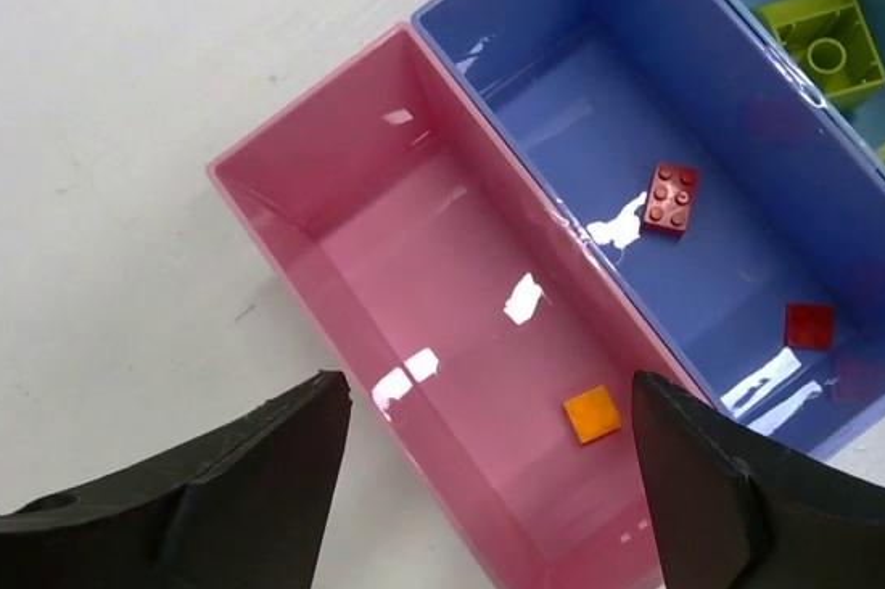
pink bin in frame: True.
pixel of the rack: Not in frame.
